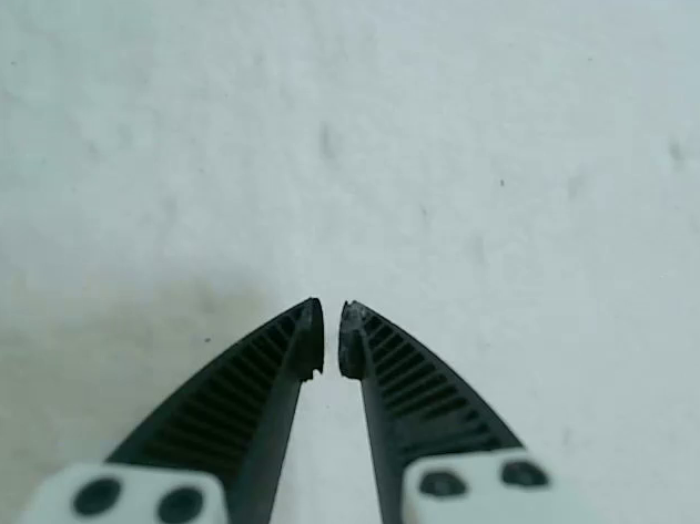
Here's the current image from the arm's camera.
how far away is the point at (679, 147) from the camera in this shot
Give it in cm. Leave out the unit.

21.6

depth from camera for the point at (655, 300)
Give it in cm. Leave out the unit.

20.0

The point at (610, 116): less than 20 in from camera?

yes

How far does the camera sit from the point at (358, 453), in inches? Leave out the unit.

5.9

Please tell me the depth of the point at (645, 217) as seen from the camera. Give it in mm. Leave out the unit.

204

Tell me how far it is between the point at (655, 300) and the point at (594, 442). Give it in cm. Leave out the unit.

6.2

